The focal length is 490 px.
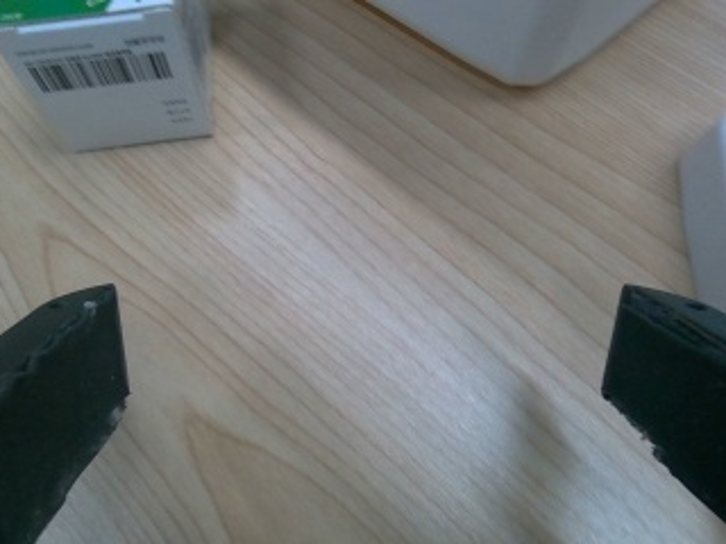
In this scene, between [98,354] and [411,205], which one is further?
[411,205]

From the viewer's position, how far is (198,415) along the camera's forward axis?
11.4 centimetres

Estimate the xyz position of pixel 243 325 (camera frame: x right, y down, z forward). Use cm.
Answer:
(-3.1, 1.4, 12.5)

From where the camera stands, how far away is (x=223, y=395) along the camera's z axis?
4.60 inches

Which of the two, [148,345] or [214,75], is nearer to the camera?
[148,345]

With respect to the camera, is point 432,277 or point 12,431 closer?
point 12,431

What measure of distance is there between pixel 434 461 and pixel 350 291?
0.046 m

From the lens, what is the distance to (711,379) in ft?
0.230

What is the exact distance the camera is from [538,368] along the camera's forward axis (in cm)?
12.3

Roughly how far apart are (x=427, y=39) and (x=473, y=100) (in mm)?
32

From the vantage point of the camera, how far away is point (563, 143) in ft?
0.510

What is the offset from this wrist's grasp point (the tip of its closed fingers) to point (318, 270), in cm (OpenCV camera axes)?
(-1.1, -0.9, 2.0)

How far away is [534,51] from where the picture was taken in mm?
147

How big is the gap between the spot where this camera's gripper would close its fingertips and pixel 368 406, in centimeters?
2.4

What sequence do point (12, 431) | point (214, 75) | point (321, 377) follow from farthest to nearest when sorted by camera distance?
1. point (214, 75)
2. point (321, 377)
3. point (12, 431)

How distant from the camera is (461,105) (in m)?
0.162

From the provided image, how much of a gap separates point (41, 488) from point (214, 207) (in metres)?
0.095

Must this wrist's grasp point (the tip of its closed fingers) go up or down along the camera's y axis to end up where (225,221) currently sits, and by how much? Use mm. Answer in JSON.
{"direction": "up", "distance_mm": 23}

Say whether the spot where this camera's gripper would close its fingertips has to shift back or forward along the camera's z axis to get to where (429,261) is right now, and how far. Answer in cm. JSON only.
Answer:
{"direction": "forward", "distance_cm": 2.3}

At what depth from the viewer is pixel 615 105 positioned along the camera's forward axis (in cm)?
16.3

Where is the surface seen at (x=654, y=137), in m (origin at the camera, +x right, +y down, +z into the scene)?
(0.088, -0.041, 0.158)

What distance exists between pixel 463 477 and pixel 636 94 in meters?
0.133

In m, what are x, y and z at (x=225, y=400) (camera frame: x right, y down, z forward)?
(-0.033, 0.031, 0.116)

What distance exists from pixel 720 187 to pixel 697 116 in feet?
0.138

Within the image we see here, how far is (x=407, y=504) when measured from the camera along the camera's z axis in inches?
4.23

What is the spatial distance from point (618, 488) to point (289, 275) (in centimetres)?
9.0

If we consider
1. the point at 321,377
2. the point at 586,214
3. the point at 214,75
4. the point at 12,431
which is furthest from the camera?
the point at 214,75
